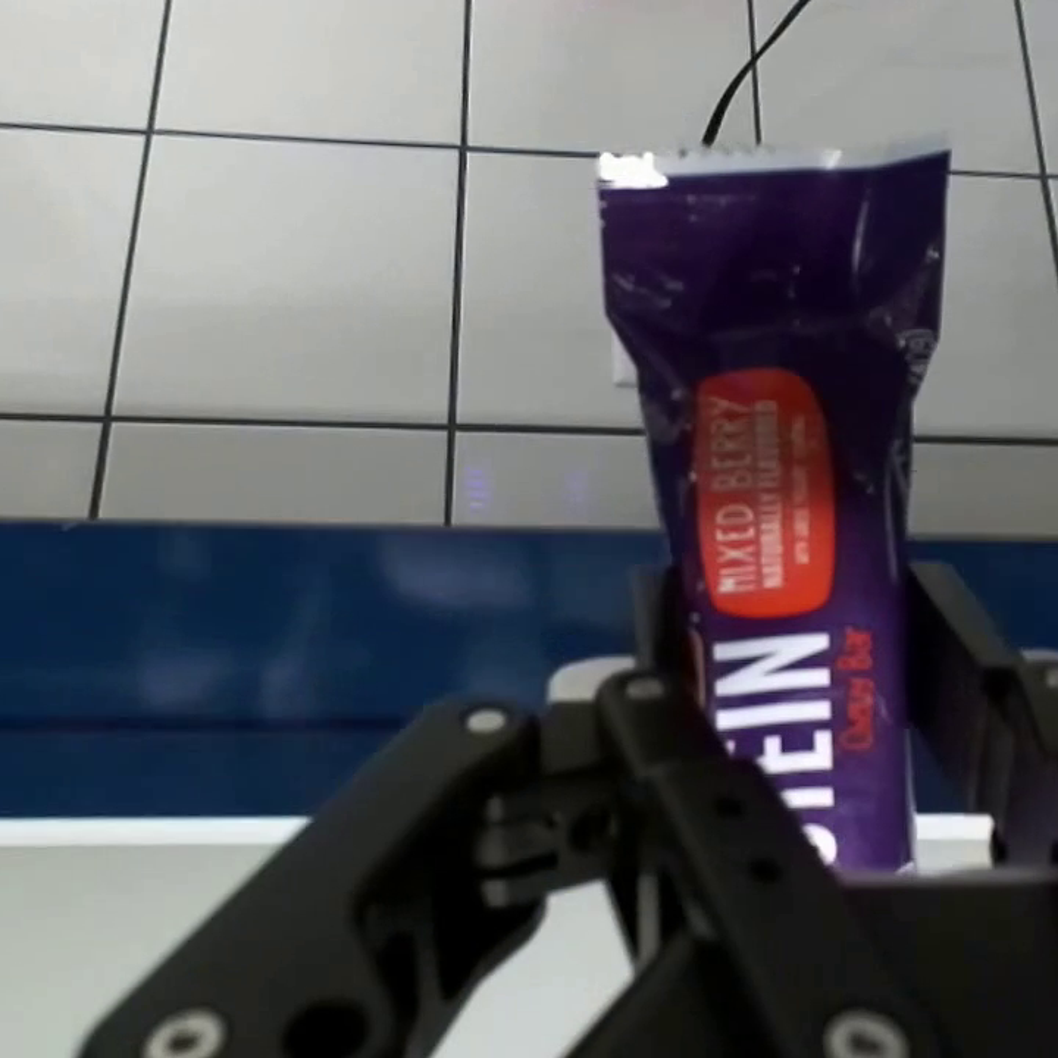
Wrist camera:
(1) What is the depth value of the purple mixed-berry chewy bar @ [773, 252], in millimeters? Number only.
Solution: 142
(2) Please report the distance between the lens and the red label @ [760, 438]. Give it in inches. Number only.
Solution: 5.8
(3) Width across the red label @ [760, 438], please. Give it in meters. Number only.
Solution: 0.019
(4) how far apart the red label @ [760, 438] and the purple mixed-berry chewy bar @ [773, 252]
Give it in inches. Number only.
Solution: 1.0
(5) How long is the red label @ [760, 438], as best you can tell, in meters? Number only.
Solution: 0.035
